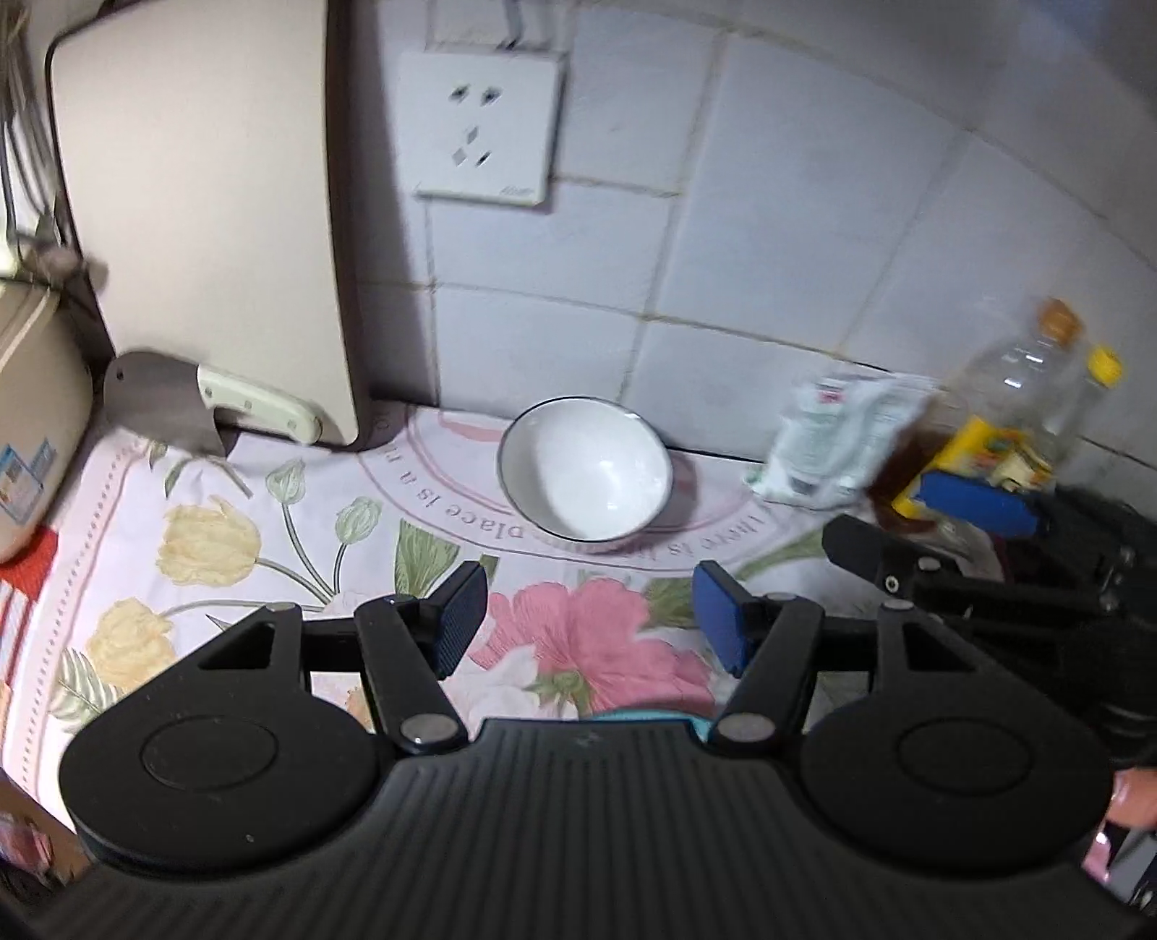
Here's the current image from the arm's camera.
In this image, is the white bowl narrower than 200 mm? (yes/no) Yes.
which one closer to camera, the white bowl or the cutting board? The cutting board, by the look of it.
